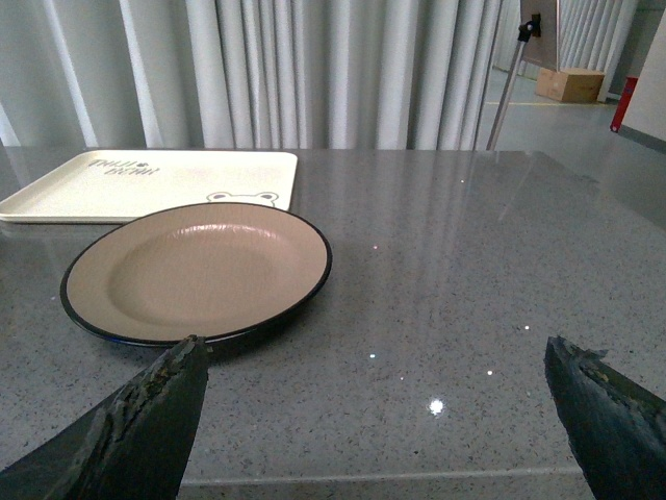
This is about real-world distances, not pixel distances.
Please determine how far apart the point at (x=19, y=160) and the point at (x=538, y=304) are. approx. 85.5 cm
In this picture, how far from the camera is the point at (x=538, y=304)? approx. 39.1 cm
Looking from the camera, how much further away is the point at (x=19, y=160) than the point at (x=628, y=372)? approx. 41.3 cm
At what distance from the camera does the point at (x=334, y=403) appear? approx. 29.0 cm
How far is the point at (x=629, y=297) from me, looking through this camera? approx. 40.3 cm
